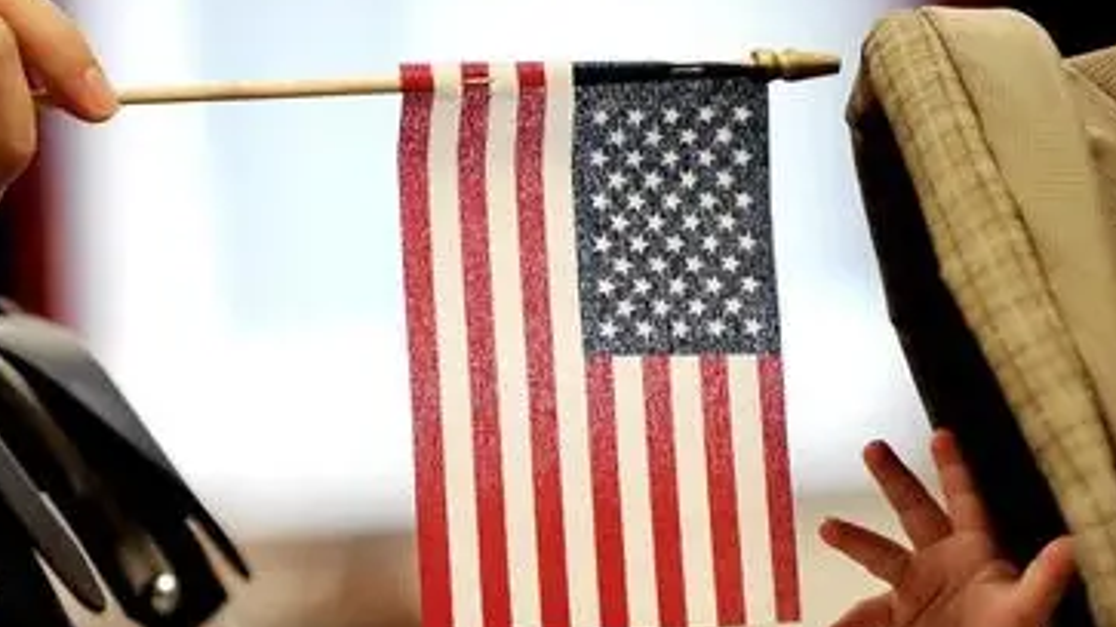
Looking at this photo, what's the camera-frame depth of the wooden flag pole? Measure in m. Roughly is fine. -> Approximately 1.09 m.
